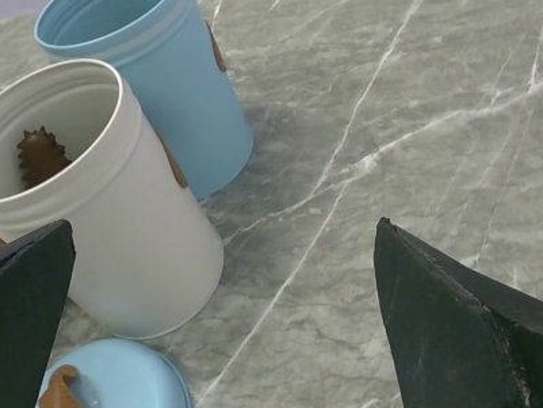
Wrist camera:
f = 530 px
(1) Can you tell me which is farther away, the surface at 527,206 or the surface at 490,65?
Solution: The surface at 490,65 is further away.
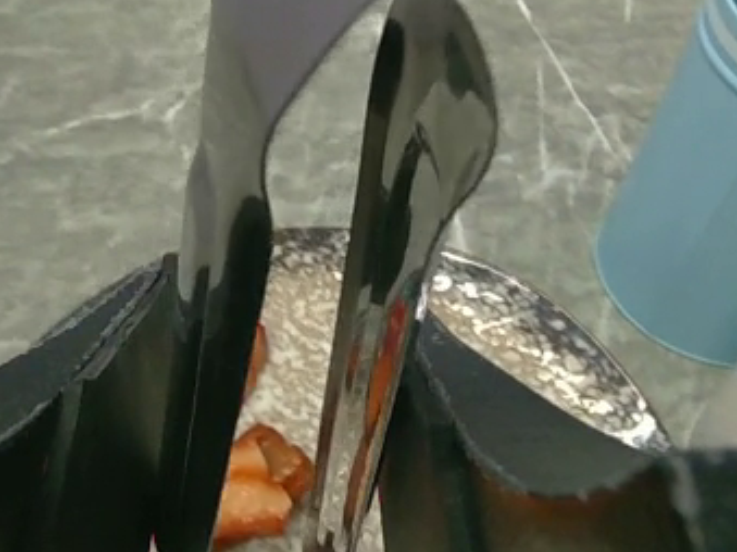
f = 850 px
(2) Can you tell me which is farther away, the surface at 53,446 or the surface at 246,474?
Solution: The surface at 246,474 is further away.
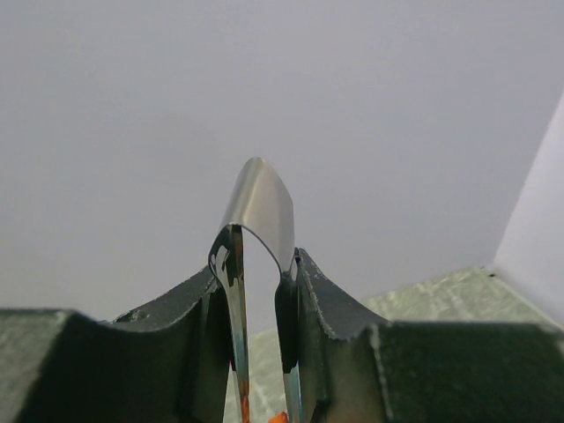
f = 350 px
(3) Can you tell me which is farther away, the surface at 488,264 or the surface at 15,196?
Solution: The surface at 488,264 is further away.
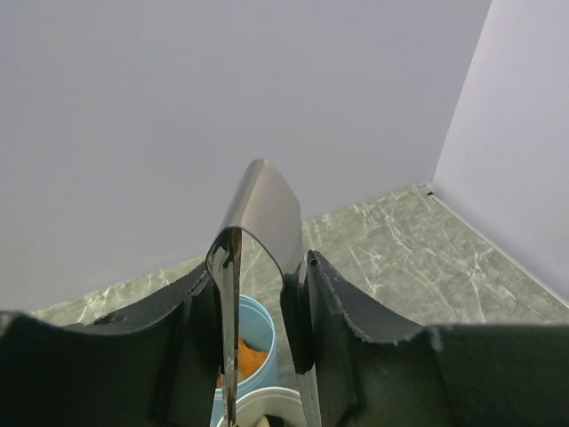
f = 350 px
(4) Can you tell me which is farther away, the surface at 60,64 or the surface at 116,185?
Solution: The surface at 116,185 is further away.
